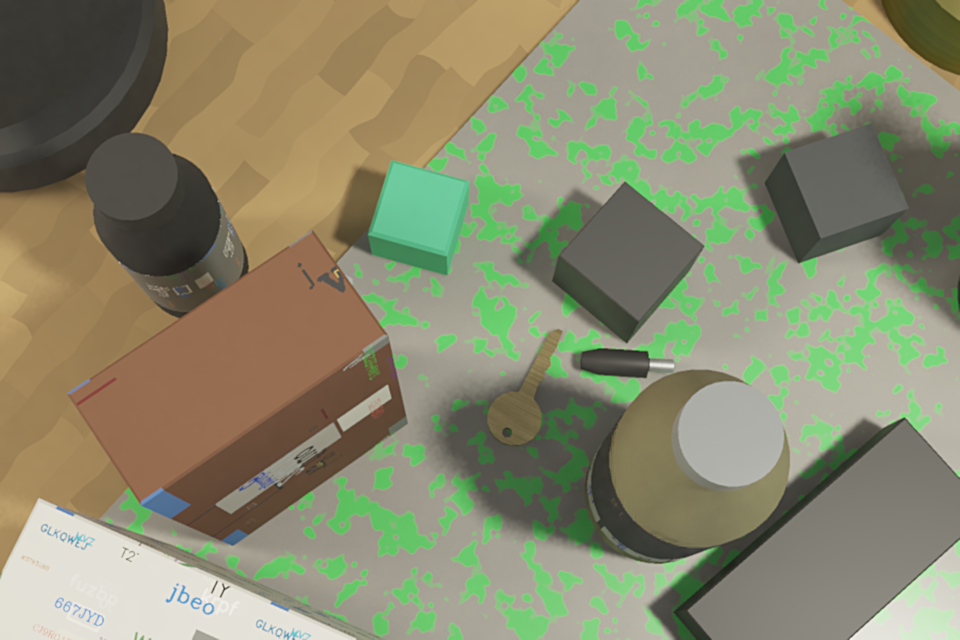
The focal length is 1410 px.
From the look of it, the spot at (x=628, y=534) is forty-nine centimetres from the camera.
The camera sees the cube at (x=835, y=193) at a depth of fifty-four centimetres.
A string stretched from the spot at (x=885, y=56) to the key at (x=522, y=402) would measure twenty-one centimetres.
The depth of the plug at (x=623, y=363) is fifty-five centimetres.
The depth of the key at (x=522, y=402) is fifty-five centimetres.
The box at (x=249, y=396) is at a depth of thirty-nine centimetres.
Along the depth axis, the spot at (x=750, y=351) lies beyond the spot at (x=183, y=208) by nine centimetres.
